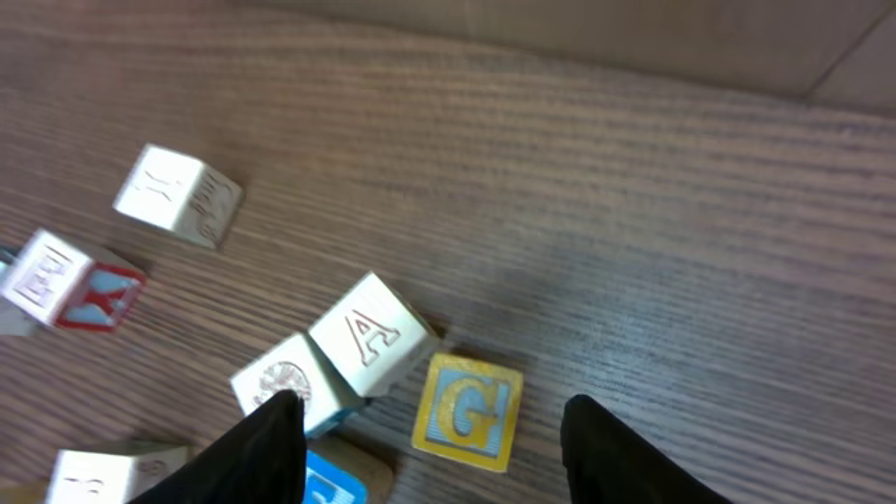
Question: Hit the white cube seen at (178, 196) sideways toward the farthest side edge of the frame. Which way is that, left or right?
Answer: right

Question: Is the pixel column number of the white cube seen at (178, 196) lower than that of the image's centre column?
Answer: yes

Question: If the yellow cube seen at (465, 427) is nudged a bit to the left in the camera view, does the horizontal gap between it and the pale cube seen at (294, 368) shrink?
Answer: yes

